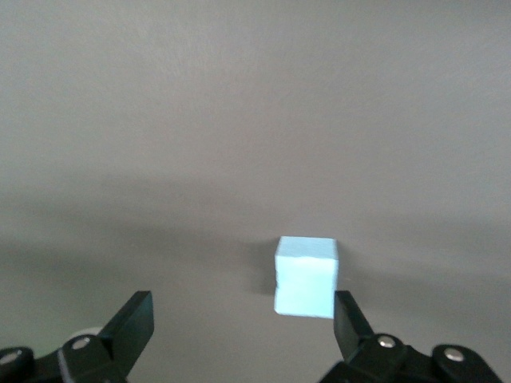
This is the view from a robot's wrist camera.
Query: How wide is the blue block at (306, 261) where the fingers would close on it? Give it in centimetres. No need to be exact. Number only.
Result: 6
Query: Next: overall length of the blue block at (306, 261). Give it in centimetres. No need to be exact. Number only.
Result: 8
